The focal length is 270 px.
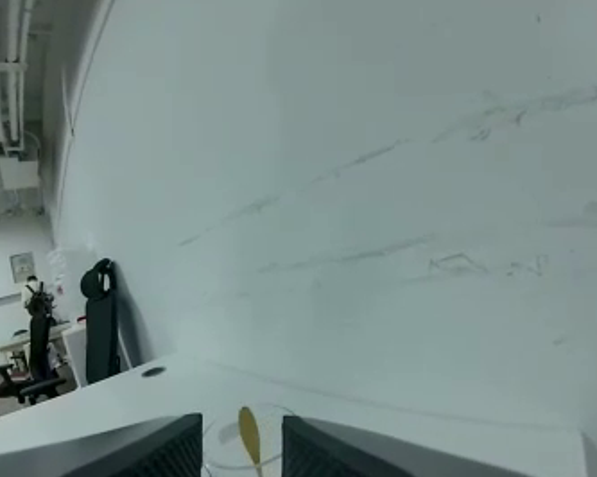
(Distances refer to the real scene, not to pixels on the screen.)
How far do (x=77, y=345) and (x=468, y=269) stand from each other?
1.724m

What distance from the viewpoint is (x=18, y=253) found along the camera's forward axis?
11.636 feet

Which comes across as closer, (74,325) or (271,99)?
(271,99)

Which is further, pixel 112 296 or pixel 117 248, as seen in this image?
pixel 117 248

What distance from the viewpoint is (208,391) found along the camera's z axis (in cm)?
44.0

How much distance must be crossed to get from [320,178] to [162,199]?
49.0 cm

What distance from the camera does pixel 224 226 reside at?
0.505 metres

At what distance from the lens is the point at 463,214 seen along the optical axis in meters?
0.263

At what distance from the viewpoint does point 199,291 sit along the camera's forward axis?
0.598 m

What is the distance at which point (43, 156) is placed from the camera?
9.566ft

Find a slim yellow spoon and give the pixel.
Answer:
[248,442]

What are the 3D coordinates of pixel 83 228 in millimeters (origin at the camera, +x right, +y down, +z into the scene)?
(-1484, -124, 1546)

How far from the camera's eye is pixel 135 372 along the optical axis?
0.600 metres

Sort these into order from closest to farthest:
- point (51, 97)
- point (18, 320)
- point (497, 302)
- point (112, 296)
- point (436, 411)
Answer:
point (497, 302) → point (436, 411) → point (112, 296) → point (51, 97) → point (18, 320)

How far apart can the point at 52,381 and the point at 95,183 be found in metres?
1.084

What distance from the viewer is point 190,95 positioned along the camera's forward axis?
1.725 ft

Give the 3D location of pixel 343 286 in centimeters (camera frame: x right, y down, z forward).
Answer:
(6.0, 6.2, 35.8)

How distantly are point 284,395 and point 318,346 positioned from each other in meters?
0.108
